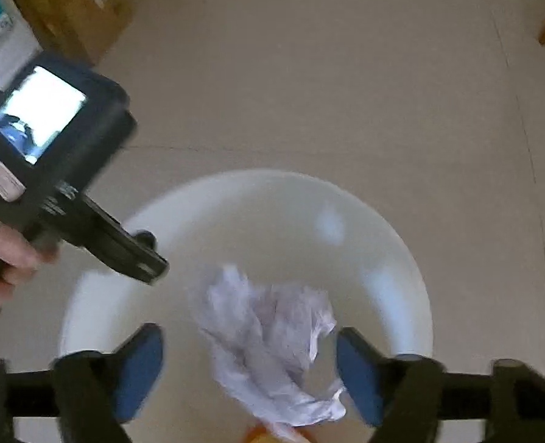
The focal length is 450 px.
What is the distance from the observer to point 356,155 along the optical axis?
0.671 metres

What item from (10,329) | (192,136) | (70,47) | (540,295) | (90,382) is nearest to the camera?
(90,382)

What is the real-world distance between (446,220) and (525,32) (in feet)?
1.809

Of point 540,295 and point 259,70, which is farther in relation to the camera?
point 259,70

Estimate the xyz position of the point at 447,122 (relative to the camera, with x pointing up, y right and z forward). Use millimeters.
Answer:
(161, 282, 679)

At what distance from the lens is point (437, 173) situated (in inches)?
24.61

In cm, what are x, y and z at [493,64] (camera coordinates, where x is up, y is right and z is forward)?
(29.6, 41.7, 74.1)

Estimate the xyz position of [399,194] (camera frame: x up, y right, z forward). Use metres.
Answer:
(0.039, 0.179, 0.618)

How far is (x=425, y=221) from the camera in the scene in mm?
586

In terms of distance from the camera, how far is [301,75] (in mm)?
803

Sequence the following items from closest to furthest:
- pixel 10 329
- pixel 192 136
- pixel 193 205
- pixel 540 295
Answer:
1. pixel 193 205
2. pixel 540 295
3. pixel 10 329
4. pixel 192 136

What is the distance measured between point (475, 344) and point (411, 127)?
1.173 feet

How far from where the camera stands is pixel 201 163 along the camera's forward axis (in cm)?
71.8

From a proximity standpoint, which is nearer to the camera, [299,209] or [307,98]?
[299,209]

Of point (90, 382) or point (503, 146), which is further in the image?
point (503, 146)

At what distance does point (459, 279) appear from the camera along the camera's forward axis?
20.89 inches

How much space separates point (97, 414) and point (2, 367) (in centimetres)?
2.9

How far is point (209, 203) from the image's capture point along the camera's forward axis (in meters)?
0.344

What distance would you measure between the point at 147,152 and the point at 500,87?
0.636m

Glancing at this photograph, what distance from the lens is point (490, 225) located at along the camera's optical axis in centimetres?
56.3

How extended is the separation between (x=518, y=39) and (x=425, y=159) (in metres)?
0.426

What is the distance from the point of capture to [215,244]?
14.54 inches

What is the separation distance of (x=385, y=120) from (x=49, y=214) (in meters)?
0.608
